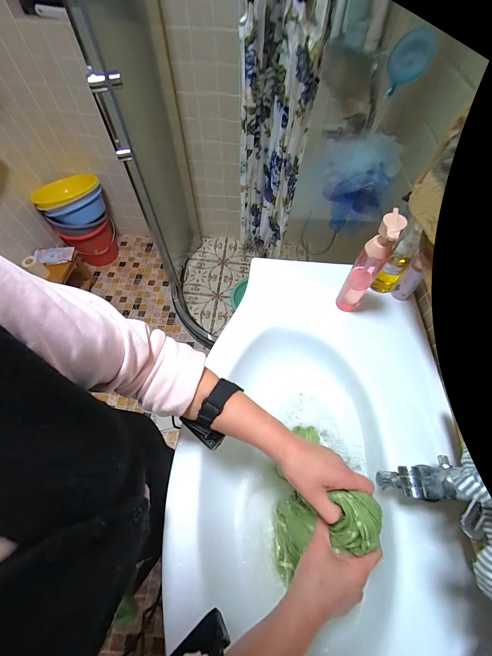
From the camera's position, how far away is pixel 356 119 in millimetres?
1037

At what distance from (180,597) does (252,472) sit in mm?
214

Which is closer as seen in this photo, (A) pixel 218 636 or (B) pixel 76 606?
(B) pixel 76 606

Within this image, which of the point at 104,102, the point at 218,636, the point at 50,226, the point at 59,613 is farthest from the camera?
the point at 50,226

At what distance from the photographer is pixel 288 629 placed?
263 mm

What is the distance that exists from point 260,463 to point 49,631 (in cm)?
39.1

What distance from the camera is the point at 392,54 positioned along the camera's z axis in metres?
0.441

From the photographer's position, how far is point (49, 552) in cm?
19.6

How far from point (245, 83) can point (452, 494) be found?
0.723m

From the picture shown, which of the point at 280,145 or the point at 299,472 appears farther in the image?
the point at 280,145

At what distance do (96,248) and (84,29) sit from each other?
1550 mm

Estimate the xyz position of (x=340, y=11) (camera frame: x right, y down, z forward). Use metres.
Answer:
(0.375, -1.261, 1.026)

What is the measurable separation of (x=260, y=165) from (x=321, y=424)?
22.99 inches

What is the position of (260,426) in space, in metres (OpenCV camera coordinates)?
(0.019, 0.125, 0.326)

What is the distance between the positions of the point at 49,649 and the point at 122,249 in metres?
2.315

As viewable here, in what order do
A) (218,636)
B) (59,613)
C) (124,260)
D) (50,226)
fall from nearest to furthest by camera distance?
(59,613) → (218,636) → (50,226) → (124,260)

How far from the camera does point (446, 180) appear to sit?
0.415m

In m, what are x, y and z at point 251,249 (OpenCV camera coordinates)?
(0.016, -0.229, 0.749)

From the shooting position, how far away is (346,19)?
1.119m

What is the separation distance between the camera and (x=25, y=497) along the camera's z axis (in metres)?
0.176

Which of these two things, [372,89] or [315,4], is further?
[372,89]

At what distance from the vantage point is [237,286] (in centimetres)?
186.6

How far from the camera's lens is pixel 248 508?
0.508 metres
